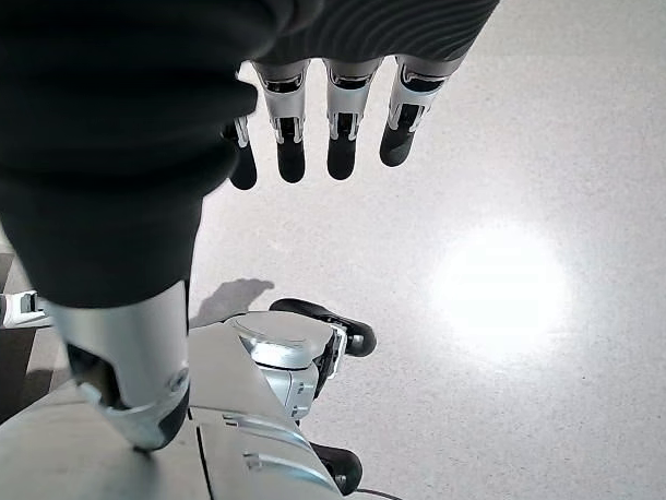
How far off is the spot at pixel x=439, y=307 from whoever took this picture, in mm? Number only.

626

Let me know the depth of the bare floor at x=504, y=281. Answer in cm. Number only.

61.9

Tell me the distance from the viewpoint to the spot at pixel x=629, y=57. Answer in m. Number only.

0.678

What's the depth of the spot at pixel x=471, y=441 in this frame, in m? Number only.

0.580

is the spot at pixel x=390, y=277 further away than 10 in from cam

Yes

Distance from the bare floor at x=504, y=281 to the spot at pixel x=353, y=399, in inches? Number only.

13.7

